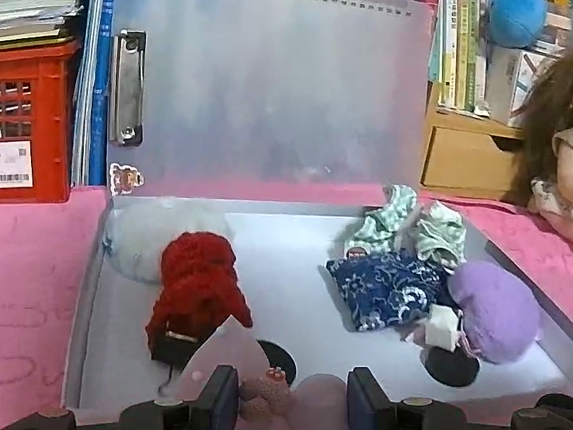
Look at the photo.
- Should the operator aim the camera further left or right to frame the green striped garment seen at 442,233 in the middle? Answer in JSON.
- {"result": "right"}
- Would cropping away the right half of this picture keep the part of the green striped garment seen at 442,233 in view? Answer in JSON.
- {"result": "no"}
